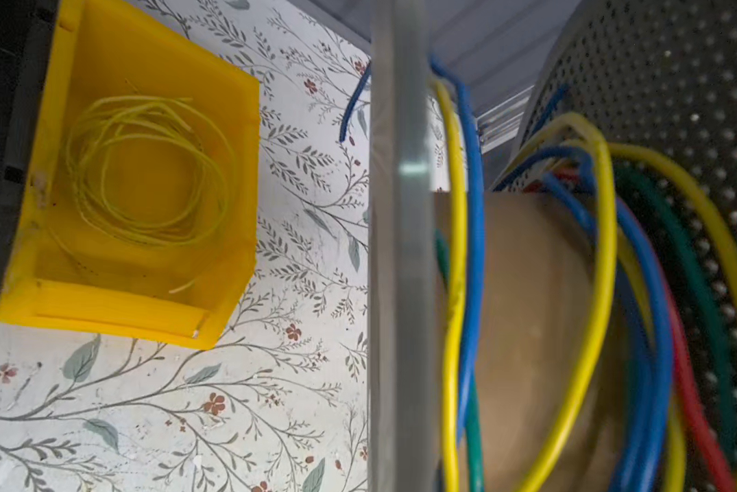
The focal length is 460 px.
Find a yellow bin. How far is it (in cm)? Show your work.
Pixel: (148, 60)
Edges: (116, 335), (177, 34)
Apparent span = √((177 − 116)² + (335 − 34)²) = 307 px
Physical span ≈ 18.2 cm
Depth = focal length × physical span / apparent span = 460 × 18.2 / 307 = 27.3 cm
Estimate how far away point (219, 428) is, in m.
0.345
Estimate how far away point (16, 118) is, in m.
0.226
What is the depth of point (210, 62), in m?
0.312
